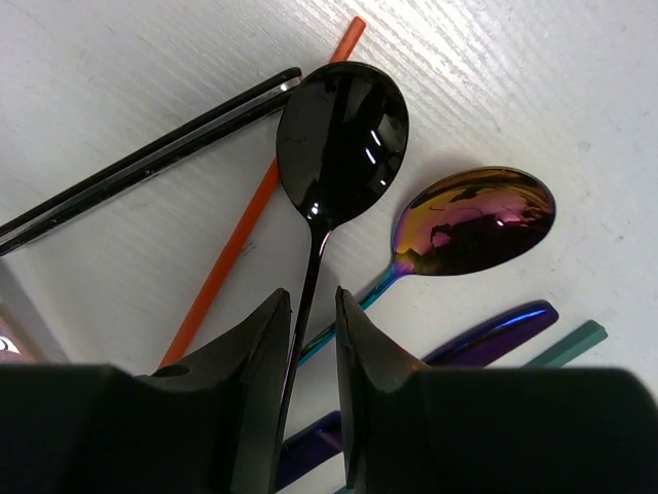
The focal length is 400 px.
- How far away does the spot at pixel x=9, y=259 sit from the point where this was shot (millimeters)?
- Its depth is about 145 millimeters.
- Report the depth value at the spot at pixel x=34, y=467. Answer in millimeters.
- It's about 29 millimeters away.
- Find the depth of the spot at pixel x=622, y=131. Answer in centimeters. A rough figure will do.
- The camera is 13 centimeters from the spot at pixel x=622, y=131.
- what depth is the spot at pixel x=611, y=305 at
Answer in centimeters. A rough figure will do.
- 16 centimeters or so.
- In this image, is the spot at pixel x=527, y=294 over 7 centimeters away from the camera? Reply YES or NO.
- YES
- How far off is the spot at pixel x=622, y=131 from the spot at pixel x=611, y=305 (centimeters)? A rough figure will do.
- Around 7 centimeters.
